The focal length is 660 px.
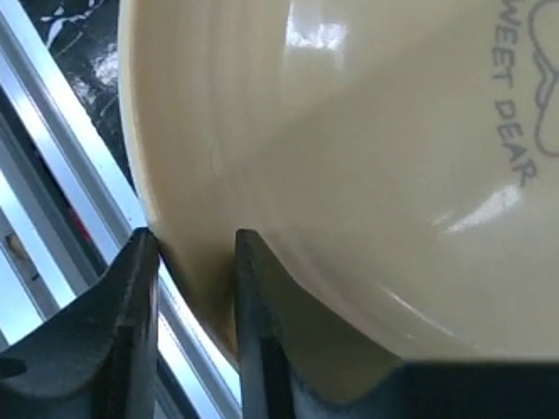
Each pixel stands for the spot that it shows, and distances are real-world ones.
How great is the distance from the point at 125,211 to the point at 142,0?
0.13m

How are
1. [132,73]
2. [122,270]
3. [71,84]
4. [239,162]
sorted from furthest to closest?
1. [71,84]
2. [239,162]
3. [132,73]
4. [122,270]

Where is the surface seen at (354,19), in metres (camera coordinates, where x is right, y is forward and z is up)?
(0.017, 0.154, 0.045)

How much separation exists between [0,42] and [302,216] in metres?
0.16

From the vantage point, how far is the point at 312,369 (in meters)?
0.07

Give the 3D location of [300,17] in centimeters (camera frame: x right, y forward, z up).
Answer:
(0.5, 15.5, 4.5)

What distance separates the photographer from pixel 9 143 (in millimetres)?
255

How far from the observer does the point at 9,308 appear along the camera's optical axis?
261mm

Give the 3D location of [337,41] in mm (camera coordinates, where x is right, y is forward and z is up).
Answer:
(13, 156, 40)

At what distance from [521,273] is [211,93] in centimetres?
8.3

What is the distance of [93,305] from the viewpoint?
0.315ft

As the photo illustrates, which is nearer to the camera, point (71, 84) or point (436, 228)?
point (436, 228)

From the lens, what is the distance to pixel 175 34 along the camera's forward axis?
0.14 m

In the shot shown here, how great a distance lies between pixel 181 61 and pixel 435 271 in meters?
0.08

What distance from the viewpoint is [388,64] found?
0.512ft

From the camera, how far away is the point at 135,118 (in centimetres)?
13.5

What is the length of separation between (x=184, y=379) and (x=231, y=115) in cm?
13.4

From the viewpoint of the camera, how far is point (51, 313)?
259mm

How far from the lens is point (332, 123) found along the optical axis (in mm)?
159

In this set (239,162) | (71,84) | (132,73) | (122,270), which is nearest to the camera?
(122,270)

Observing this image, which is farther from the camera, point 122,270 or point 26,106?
point 26,106

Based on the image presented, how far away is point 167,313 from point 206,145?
118 mm
